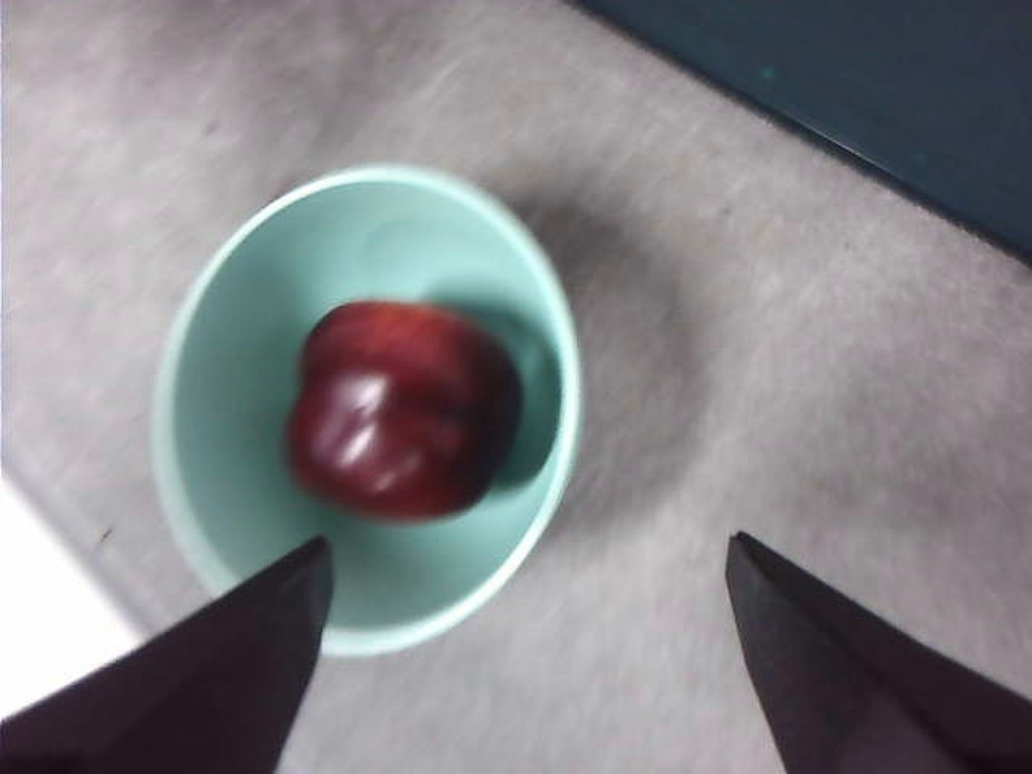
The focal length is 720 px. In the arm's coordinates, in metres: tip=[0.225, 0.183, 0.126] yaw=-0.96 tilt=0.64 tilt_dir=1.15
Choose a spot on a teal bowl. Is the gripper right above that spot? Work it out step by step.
Teal bowl: at (366, 233)
Where the gripper would land: (648, 540)
Offset right in the picture: about -0.068 m
Offset up in the picture: about 0.084 m
Picture right, in the arm's axes = (cos(yaw), sin(yaw)) = (cos(-0.96), sin(-0.96)) = (0.574, -0.819)
Picture up, in the arm's axes = (-sin(yaw), cos(yaw)) = (0.819, 0.574)
Move = offset right * picture right + offset up * picture up = -0.068 * (0.574, -0.819) + 0.084 * (0.819, 0.574) = (0.030, 0.104) m
Target = tip + move = (0.225, 0.183) + (0.030, 0.104) = (0.255, 0.287) m
Length of the move = sqrt(0.030^2 + 0.104^2) = 0.108 m
Lined up (within 0.02 m)? 0.108 >= 0.02, so no
